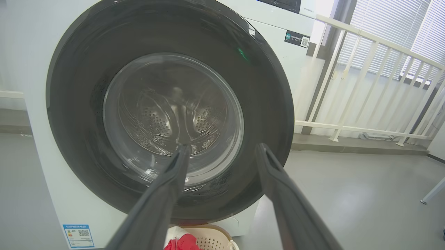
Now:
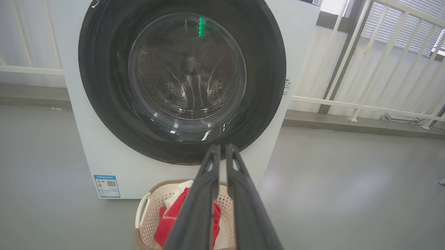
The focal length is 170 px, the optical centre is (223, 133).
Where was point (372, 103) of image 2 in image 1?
[350, 124]
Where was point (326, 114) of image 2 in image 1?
[309, 135]
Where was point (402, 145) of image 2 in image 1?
[381, 163]
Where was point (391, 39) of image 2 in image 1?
[365, 65]
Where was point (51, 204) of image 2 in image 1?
out of view
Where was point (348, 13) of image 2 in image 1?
[324, 42]
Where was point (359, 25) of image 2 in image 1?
[336, 53]
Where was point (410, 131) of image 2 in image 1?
[387, 148]
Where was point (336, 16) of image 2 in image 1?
[314, 45]
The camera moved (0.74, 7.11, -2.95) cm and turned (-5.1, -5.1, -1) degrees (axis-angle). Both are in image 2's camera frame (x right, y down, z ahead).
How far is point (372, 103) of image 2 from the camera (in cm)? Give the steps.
Match in image 1: (350, 124)
Lens distortion: too large to triangulate
Depth ≈ 159.4 cm
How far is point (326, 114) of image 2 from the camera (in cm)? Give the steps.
Match in image 1: (309, 135)
Lens distortion: small
With the camera's turn undone = (309, 135) rotated by (5.1, 5.1, 1) degrees = (329, 121)
Disparity in y = 121 − 114 = 7 px, too small to triangulate
Depth ≈ 166.0 cm
